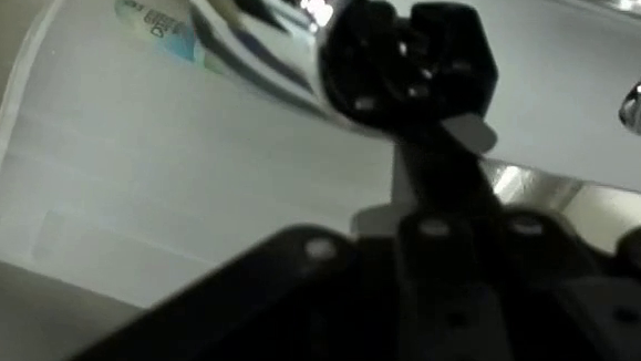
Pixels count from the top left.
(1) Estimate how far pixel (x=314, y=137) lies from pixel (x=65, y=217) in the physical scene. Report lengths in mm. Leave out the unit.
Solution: 138
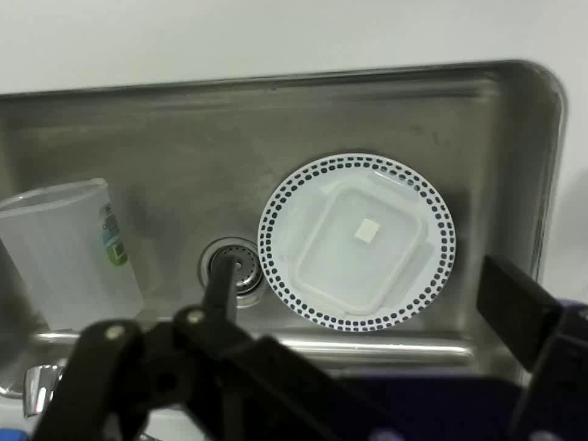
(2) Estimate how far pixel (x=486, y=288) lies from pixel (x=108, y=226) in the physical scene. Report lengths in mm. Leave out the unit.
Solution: 554
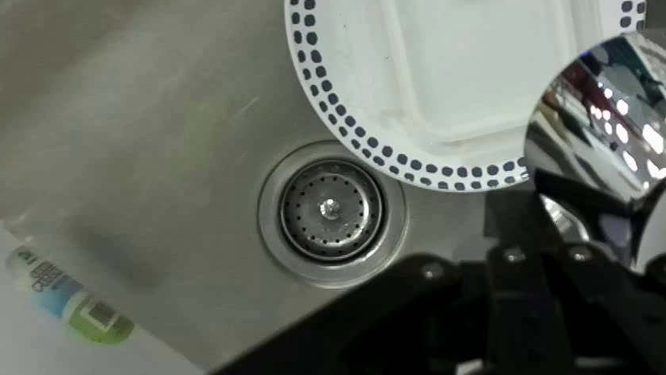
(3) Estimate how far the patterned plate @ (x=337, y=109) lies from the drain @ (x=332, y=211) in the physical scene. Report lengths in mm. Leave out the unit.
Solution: 83
